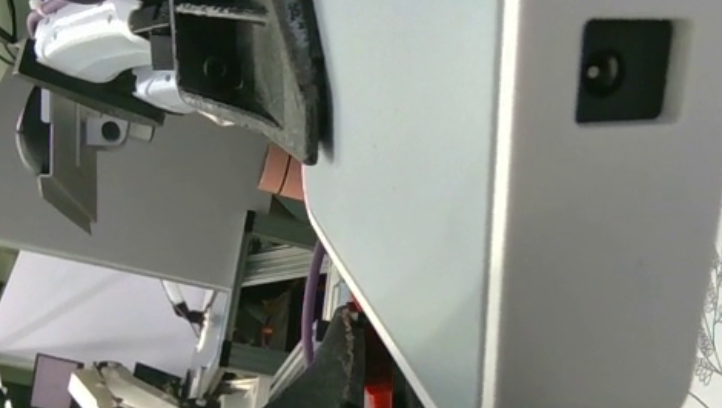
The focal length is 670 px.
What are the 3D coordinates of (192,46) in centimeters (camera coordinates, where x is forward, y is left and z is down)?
(17.4, 4.3, -4.0)

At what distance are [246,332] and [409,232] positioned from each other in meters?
2.50

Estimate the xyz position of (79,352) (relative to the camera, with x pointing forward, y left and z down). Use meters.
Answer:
(3.135, 1.323, 0.699)

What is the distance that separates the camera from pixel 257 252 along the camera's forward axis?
2.45 meters

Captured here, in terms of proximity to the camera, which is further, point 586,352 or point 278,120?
point 278,120

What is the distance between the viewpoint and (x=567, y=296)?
0.196ft

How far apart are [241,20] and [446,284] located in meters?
0.11

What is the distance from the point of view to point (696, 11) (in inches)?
2.13

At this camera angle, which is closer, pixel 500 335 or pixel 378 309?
pixel 500 335

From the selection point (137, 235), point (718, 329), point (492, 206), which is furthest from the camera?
point (137, 235)

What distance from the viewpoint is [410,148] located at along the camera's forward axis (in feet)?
0.26

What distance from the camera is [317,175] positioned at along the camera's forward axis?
133 millimetres

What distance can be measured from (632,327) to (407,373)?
0.03 m

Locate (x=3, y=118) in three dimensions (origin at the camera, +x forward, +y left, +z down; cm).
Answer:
(226.5, 119.0, -28.3)

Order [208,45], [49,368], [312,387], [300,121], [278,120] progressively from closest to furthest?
[312,387] → [300,121] → [278,120] → [208,45] → [49,368]

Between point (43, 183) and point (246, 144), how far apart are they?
6.139 ft

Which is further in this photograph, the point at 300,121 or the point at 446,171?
the point at 300,121

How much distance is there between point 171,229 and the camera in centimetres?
231.1

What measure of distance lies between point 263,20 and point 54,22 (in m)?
0.37

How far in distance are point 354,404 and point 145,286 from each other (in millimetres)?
3427

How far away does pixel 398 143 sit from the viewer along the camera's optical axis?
0.08 metres

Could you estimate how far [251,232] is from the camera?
7.828 ft

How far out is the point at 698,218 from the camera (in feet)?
0.19
